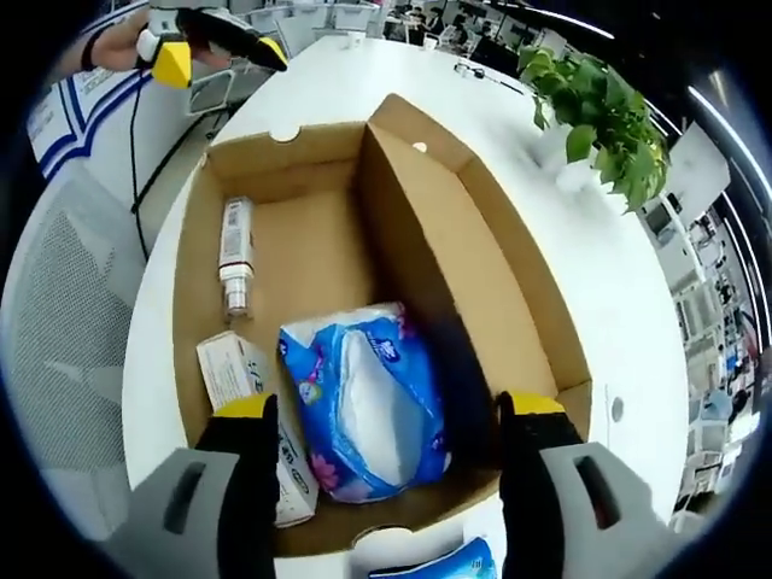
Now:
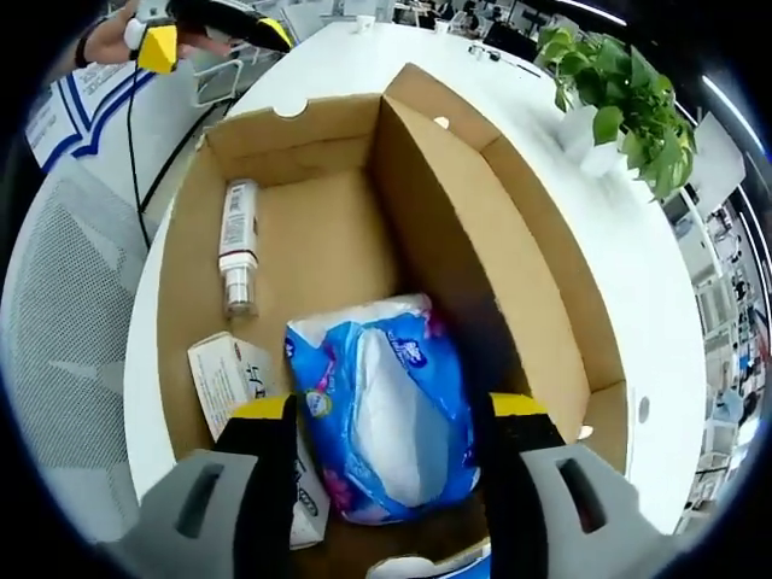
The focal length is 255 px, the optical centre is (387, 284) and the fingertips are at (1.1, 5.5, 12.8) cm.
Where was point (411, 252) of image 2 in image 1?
[389, 263]
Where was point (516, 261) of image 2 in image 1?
[480, 273]
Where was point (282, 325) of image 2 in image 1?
[276, 327]
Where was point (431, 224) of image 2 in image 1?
[404, 241]
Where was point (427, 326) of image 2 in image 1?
[401, 329]
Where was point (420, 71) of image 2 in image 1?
[402, 101]
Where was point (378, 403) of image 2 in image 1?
[360, 392]
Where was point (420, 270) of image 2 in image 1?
[396, 278]
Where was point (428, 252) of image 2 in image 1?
[403, 265]
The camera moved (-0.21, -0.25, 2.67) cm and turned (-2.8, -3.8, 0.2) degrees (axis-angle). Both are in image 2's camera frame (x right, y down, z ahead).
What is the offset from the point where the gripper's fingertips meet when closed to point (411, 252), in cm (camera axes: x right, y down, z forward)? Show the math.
Same point in image 1: (389, 263)
Lens distortion: small
With the camera's turn undone = (389, 263) rotated by (2.8, 3.8, -0.2) degrees = (406, 250)
Shift in x = 406 - 411 = -5 px, too small to triangulate
Estimated depth ~ 18.5 cm
Right of the camera = (x - centre x) * depth / focal length = (411 - 387) * 18.5 / 255 = 1.7 cm
Down from the camera = (y - centre y) * depth / focal length = (252 - 284) * 18.5 / 255 = -2.3 cm
From the fingertips = (right, down, depth) - fingertips = (1.7, -2.3, 18.5) - (1.1, 5.5, 12.8) = (0.6, -7.8, 5.7) cm
Between the fingers? no
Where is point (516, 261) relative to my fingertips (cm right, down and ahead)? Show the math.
Same point in image 1: (480, 273)
Lens distortion: too large to triangulate
Estimated depth ~ 14.7 cm
Right of the camera ~ 8.3 cm
Down from the camera ~ -1.5 cm
From the fingertips = (right, down, depth) - fingertips = (8.3, -1.5, 14.7) - (1.1, 5.5, 12.8) = (7.2, -7.0, 1.9) cm
Between the fingers? no
